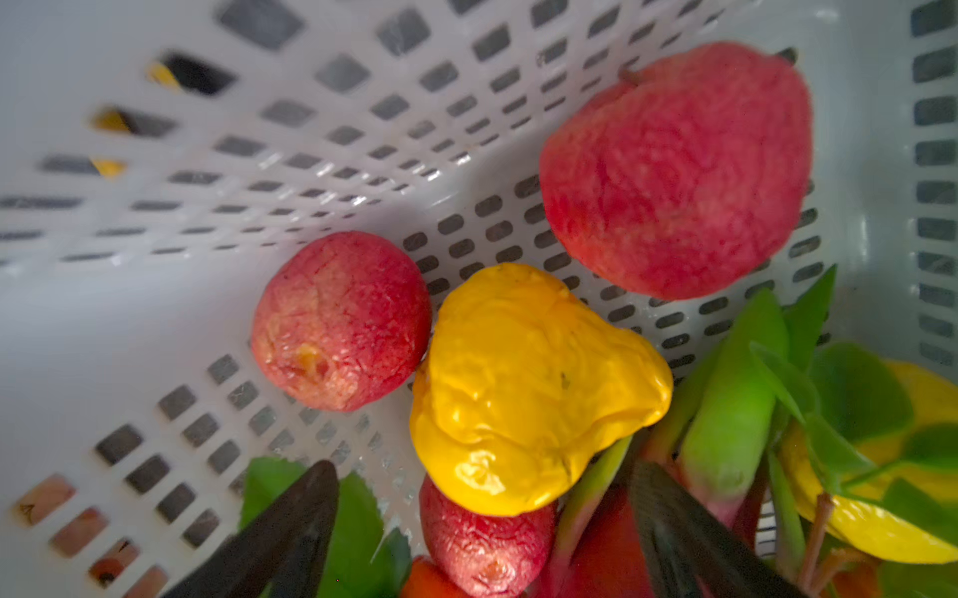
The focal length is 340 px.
Input: Vector, fingertips to the yellow pear, camera axes x forward, y right, z up, meters.
Output: (-0.013, 0.012, 0.028)
